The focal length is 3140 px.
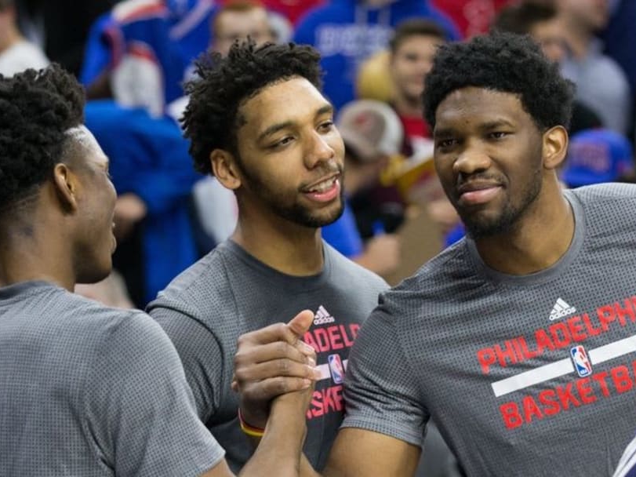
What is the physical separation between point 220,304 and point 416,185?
634 centimetres

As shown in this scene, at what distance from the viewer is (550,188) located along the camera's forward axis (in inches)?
345

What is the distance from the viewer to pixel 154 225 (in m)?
13.9

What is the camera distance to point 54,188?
7472mm

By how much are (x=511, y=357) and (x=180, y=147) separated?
5752mm

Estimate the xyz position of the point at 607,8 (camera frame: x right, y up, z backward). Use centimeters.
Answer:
(186, 148, -2023)

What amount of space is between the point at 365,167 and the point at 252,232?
559 centimetres

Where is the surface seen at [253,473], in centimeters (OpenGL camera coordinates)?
(-15, -57, -756)

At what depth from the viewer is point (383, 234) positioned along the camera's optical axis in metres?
13.9

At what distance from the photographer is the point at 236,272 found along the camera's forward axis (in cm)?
896

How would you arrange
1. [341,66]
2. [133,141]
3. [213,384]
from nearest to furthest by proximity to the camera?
[213,384] < [133,141] < [341,66]

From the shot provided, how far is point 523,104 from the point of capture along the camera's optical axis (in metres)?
8.66

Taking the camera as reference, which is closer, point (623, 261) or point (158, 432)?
point (158, 432)

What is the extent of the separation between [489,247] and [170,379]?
185cm

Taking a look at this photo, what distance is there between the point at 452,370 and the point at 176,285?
0.86 meters

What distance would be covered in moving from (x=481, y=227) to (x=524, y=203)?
168 millimetres

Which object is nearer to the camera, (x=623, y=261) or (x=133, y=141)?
(x=623, y=261)

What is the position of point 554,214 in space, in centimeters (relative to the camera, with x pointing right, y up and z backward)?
(66, 7, -874)

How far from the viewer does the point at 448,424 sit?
8472 millimetres

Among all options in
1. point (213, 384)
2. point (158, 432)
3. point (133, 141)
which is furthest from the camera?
point (133, 141)

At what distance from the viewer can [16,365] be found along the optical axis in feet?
23.1

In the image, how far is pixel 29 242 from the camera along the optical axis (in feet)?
24.4

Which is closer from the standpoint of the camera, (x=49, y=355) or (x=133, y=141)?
(x=49, y=355)
